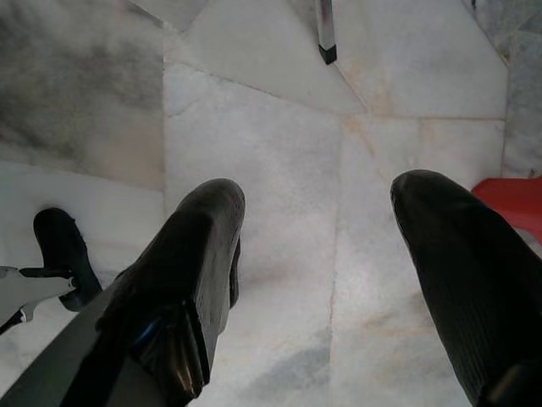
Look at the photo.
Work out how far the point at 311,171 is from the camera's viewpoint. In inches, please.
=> 25.9in
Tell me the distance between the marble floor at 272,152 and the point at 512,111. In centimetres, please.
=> 48.7cm
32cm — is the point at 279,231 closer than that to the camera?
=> nope
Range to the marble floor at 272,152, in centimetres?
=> 64.7cm
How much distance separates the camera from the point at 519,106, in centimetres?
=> 67.7cm
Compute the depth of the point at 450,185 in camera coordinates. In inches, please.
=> 3.5in
